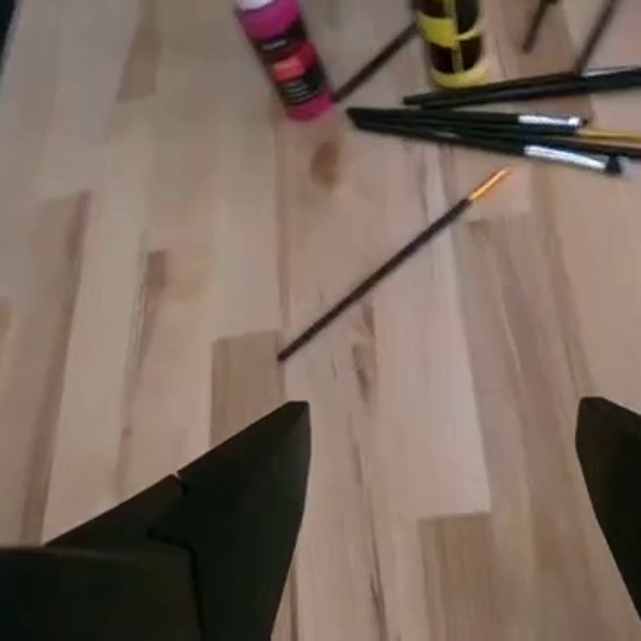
Relative to the gripper's current aim, how far over and up or down is the pink-red bottle? Use centimetres.
Answer:
left: 7.1, then up: 7.7
From where this photo was taken, how far away is the pink-red bottle? Use centimetres. Just the number.
Answer:
31.4
